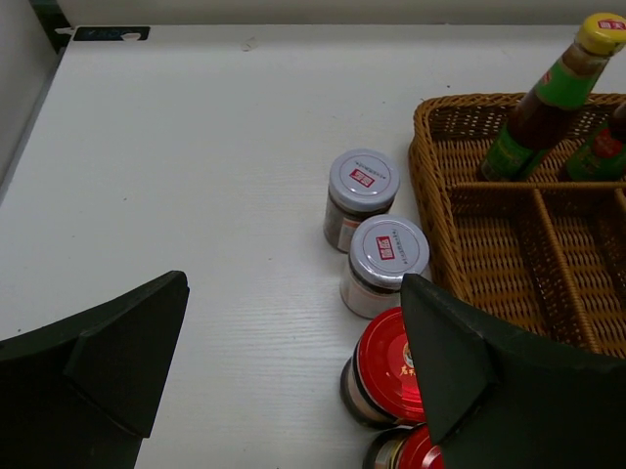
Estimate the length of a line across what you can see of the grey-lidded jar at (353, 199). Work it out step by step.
Real size ≈ 5.5 cm
Edge pixels: (328, 197), (391, 204)
Apparent size = sqrt((391 - 328)^2 + (204 - 197)^2) = 63 px
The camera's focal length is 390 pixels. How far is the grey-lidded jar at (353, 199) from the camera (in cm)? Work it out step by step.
Depth = focal length * real size / apparent size = 390 * 5.5 / 63 = 34.0 cm
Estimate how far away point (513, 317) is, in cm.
36.4
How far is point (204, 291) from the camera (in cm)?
38.1
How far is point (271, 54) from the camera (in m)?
0.557
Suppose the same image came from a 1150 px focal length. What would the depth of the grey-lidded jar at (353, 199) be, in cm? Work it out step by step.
Depth = focal length * real size / apparent size = 1150 * 5.5 / 63 = 100.4 cm
